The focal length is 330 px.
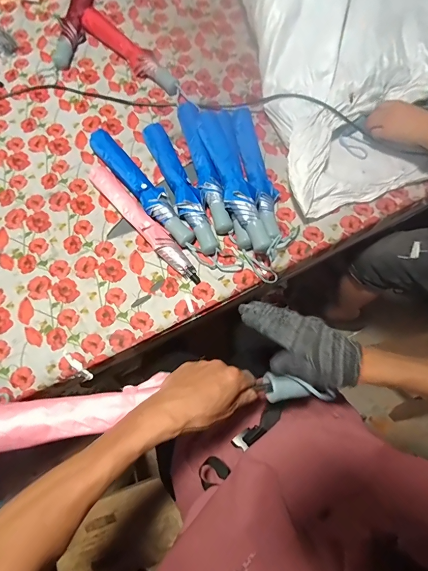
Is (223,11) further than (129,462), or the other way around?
(223,11)

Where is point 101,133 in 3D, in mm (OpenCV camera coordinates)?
(-258, -349, 760)

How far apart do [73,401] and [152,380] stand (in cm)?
9.1

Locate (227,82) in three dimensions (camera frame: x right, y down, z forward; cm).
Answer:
(3.5, -53.0, 86.7)

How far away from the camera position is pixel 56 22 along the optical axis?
3.014ft

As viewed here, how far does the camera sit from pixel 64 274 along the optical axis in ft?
2.220

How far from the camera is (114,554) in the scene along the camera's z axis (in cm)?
60.4

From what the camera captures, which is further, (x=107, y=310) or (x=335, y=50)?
(x=335, y=50)

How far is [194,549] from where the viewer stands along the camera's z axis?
11.25 inches

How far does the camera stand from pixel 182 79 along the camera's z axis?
86.5 centimetres

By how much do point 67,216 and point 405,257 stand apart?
784 millimetres

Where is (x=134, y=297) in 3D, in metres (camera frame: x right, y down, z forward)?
(-0.158, 0.024, 0.658)

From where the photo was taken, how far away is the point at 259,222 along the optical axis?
0.651m

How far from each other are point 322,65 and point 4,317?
857mm

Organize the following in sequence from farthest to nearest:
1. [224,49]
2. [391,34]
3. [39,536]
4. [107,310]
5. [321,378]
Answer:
[224,49] > [391,34] > [107,310] > [321,378] > [39,536]

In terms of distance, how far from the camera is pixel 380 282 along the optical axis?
0.873m

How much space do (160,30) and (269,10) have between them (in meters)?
0.350

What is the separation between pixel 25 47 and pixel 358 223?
987 mm

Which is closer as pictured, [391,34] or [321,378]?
[321,378]

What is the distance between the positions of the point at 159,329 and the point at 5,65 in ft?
2.746

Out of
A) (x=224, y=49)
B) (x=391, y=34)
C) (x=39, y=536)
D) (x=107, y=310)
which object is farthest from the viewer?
(x=224, y=49)

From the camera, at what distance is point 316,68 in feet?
2.427

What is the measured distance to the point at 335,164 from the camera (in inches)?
29.95
